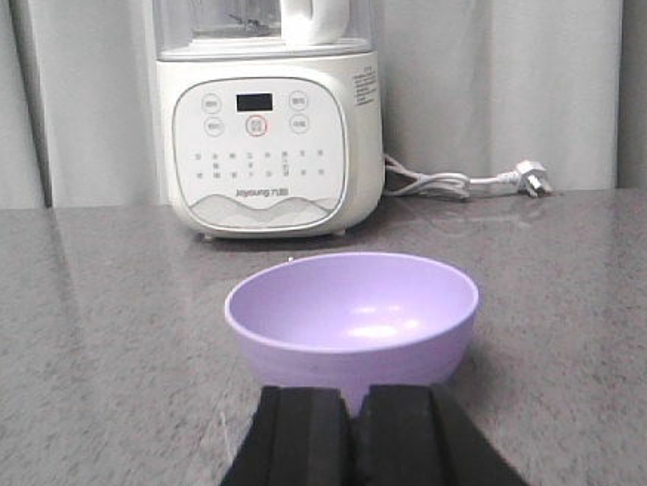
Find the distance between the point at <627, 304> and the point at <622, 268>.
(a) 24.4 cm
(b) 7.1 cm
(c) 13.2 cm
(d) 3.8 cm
(b) 7.1 cm
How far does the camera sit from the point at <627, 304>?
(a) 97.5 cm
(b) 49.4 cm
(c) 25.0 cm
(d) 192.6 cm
(b) 49.4 cm
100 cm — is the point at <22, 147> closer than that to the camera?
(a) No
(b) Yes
(b) Yes
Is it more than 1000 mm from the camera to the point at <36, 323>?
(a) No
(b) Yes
(a) No
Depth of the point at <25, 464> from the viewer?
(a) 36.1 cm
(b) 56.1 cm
(a) 36.1 cm
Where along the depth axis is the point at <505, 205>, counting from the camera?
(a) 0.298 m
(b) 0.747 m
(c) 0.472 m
(b) 0.747 m
